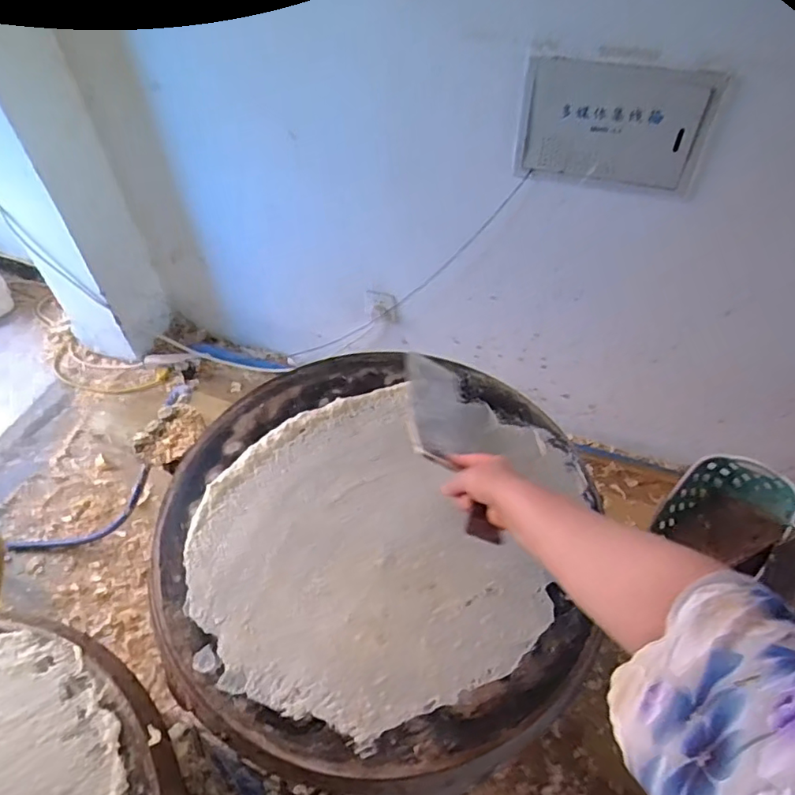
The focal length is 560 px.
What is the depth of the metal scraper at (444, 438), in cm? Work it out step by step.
Endpoints: (409, 352), (498, 544)
Actual size ≈ 27.8 cm
Apparent size = √((498 - 409)² + (544 - 352)²) = 212 px
Depth = focal length × actual size / apparent size = 560 × 27.8 / 212 = 73.4 cm
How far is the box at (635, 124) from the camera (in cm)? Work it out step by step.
Endpoints: (521, 111), (709, 132)
Actual size ≈ 33.7 cm
Apparent size = √((709 - 521)² + (132 - 111)²) = 189 px
Depth = focal length × actual size / apparent size = 560 × 33.7 / 189 = 99.9 cm
